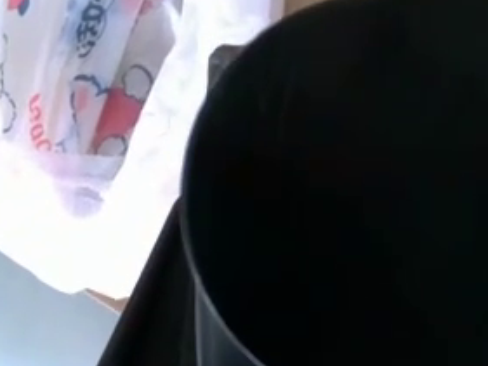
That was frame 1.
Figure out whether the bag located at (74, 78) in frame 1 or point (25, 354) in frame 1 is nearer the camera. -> Of point (25, 354) in frame 1 and the bag located at (74, 78) in frame 1, nearest the camera position is the bag located at (74, 78) in frame 1.
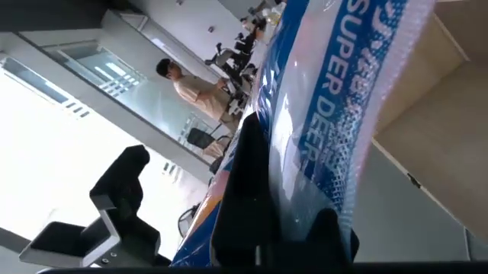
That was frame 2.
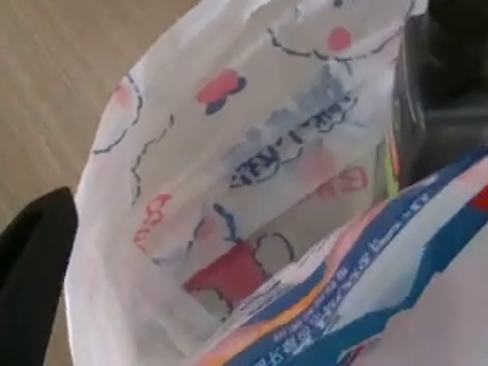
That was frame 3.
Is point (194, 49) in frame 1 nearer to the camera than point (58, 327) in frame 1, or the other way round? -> Checking point (58, 327) in frame 1 against point (194, 49) in frame 1, the one with less depth is point (194, 49) in frame 1.
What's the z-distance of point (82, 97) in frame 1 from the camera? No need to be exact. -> The distance from the camera to point (82, 97) in frame 1 is 0.39 meters.
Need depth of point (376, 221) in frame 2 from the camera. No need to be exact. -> The depth of point (376, 221) in frame 2 is 1.44 meters.
